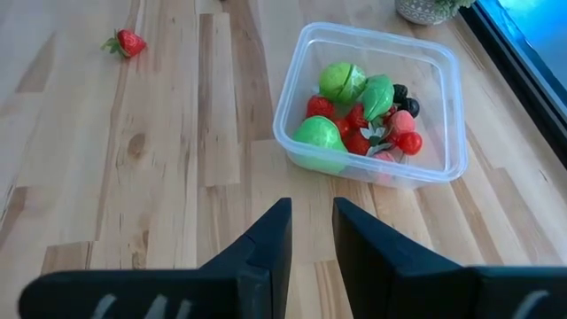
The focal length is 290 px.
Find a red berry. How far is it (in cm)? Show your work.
Location: (410, 141)
Endpoints: (396, 143), (422, 143)
Size in the image = 422 - 396 = 26 px
Real size ≈ 2.6 cm
Depth = focal length * real size / size in the image = 290 * 2.6 / 26 = 29.0 cm
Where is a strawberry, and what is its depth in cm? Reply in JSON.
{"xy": [127, 43], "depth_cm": 35.0}
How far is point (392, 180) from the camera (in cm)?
28.7
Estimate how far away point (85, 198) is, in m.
0.272
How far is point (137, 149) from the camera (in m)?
0.300
